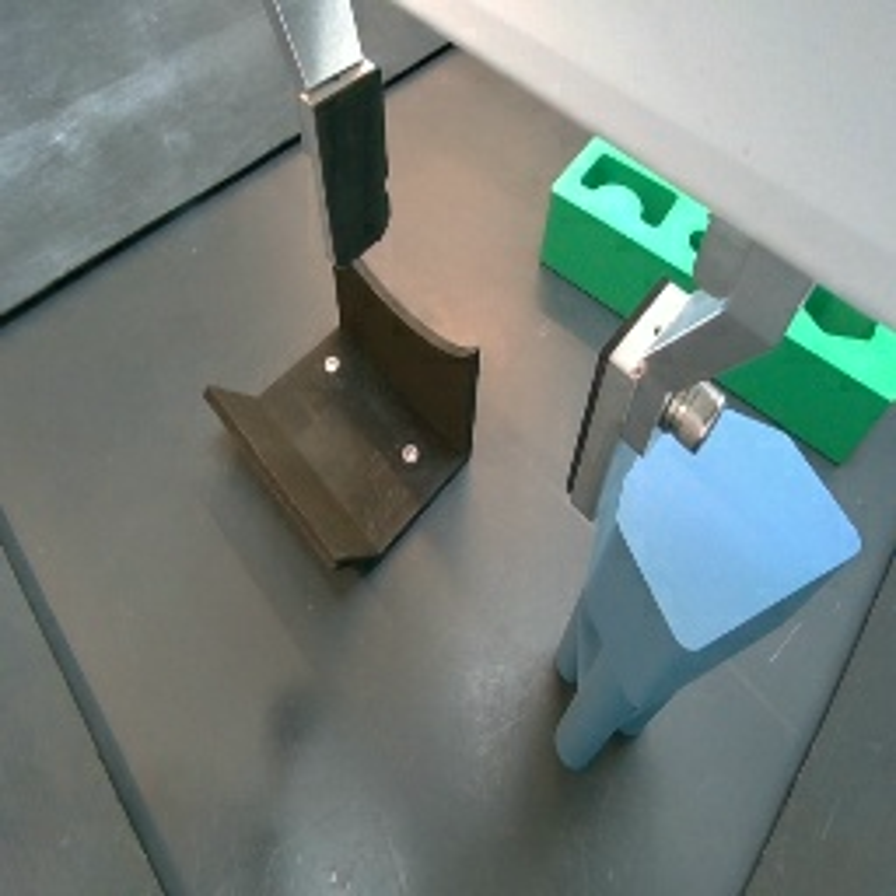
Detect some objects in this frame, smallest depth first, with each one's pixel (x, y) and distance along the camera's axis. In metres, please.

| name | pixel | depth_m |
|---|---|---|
| blue plastic object | [705, 554] | 0.149 |
| black curved bracket | [372, 425] | 0.345 |
| green plastic block | [617, 229] | 0.367 |

